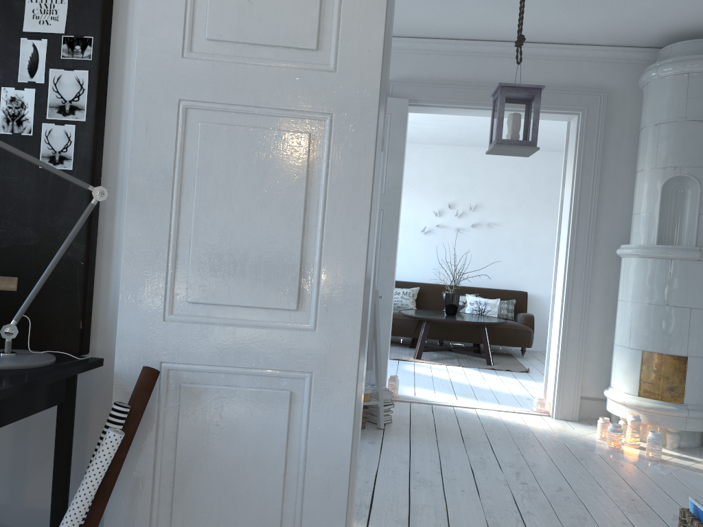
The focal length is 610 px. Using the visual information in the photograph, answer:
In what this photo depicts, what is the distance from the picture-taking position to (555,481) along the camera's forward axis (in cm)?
324

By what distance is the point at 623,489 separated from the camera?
3192 mm

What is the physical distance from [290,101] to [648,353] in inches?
134

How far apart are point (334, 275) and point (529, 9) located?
3.13 meters

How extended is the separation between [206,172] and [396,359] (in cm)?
538

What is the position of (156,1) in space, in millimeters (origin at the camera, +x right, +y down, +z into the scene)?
(-524, -736, 1640)

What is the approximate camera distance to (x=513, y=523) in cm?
265

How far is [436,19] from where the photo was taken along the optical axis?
14.0 ft

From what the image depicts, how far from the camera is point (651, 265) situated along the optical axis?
4088 millimetres

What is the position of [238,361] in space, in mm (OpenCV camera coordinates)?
(-312, 241, 1682)

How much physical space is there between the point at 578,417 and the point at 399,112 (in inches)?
106

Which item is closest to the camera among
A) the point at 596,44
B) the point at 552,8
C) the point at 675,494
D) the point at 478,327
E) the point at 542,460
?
the point at 675,494

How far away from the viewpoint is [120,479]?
1.67m

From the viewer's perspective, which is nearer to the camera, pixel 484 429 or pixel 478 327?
pixel 484 429

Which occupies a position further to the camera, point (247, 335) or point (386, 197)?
point (386, 197)

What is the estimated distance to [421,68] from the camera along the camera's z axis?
4.74 m

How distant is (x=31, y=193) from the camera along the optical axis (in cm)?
180

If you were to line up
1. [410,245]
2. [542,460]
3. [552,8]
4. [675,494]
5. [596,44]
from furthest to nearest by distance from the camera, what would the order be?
[410,245], [596,44], [552,8], [542,460], [675,494]

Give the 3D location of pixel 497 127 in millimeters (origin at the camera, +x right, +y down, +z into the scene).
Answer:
(729, -737, 3041)

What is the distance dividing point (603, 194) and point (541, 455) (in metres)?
2.10

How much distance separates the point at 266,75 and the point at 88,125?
1.85ft

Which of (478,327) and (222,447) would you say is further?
(478,327)

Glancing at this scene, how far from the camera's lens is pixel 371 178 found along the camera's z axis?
1.69 meters
